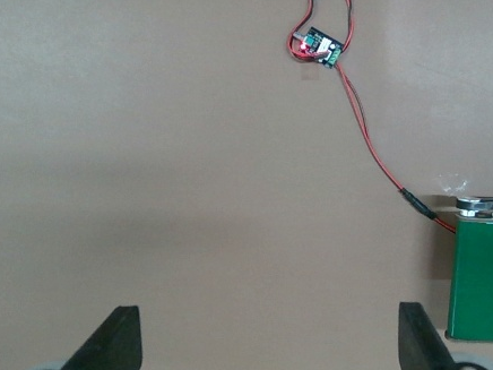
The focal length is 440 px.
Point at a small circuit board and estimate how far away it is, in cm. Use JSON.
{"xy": [317, 44], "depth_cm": 56.0}
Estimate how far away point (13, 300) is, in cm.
59.5
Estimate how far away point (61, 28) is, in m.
0.562
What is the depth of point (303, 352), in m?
0.612
